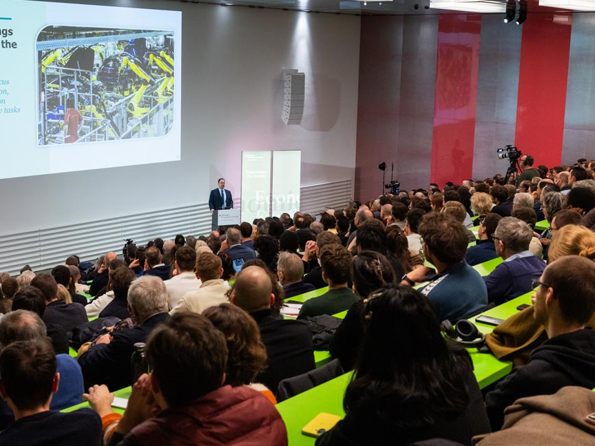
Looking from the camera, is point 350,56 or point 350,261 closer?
point 350,261

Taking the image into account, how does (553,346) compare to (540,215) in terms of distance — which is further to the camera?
(540,215)

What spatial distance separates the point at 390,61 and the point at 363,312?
13474mm

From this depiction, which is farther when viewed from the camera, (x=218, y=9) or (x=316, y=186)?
(x=316, y=186)

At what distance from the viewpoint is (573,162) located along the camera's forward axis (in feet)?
47.2

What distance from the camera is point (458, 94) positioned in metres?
15.4

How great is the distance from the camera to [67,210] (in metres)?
11.5

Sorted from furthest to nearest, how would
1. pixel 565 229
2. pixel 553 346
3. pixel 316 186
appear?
1. pixel 316 186
2. pixel 565 229
3. pixel 553 346

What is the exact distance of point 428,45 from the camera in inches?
606

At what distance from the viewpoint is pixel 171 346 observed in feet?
6.78

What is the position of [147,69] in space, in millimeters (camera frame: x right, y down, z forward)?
(-2475, -2528, 11998)

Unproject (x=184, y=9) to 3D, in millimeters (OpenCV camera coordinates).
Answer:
(-1920, -3631, 12410)

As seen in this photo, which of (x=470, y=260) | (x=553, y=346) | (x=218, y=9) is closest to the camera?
(x=553, y=346)

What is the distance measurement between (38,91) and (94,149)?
134 centimetres

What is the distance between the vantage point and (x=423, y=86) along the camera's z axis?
51.2 feet

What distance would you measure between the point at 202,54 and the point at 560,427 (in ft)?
38.3

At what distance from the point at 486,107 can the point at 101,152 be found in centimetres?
795

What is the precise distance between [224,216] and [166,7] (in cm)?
384

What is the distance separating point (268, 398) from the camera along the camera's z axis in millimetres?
2459

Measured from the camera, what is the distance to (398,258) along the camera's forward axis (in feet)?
17.4

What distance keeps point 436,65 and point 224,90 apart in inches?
186

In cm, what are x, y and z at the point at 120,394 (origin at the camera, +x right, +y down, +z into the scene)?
(-78, 76, 331)

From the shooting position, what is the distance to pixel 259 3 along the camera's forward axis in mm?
13185
